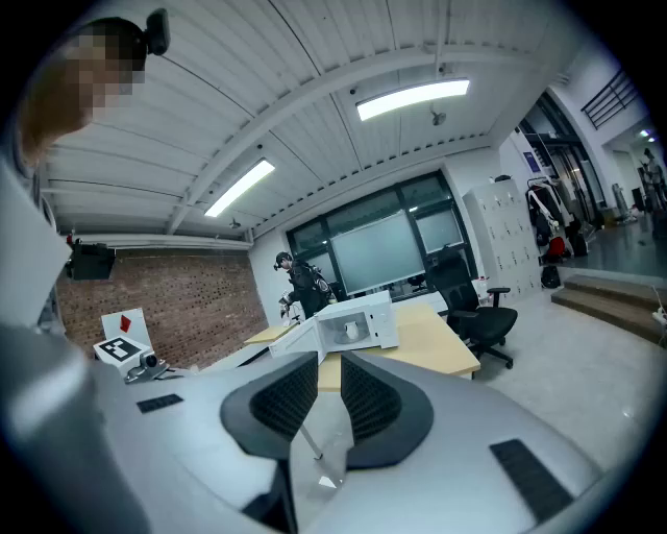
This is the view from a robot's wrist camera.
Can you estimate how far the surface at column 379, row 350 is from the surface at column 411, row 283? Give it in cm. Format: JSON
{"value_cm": 262}
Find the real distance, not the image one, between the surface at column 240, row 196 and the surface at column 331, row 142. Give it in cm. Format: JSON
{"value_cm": 170}
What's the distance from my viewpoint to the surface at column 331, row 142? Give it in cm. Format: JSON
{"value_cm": 182}
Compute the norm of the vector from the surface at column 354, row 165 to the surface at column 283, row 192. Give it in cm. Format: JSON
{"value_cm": 137}
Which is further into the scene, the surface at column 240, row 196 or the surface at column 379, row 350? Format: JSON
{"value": "surface at column 240, row 196"}
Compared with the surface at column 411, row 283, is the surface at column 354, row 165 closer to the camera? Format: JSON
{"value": true}
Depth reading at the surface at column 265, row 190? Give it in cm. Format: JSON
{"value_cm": 242}
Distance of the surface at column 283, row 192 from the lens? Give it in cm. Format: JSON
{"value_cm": 267}
